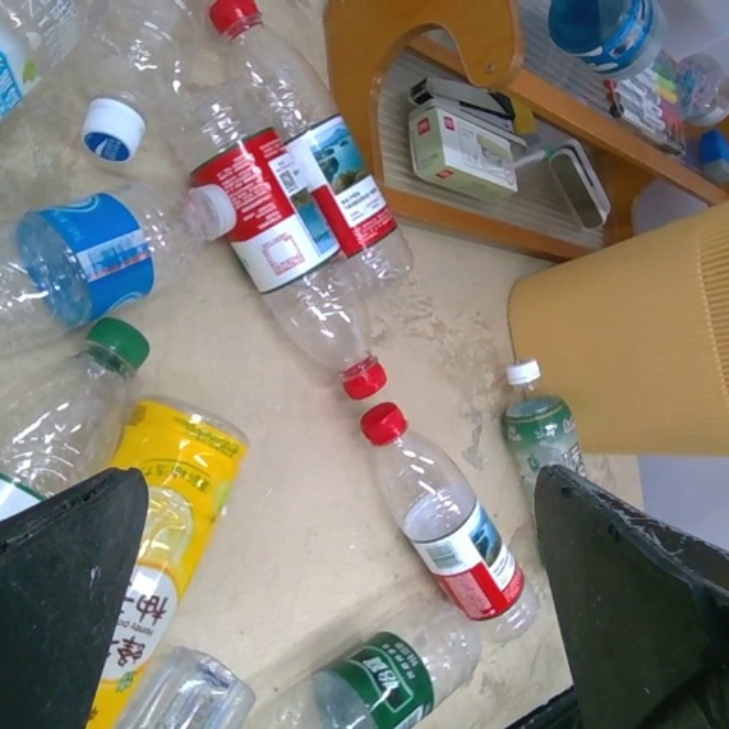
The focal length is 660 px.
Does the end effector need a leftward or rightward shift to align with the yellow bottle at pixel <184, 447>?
left
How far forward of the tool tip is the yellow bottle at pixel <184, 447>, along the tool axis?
4.5 in
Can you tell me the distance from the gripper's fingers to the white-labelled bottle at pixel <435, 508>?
14.1 in
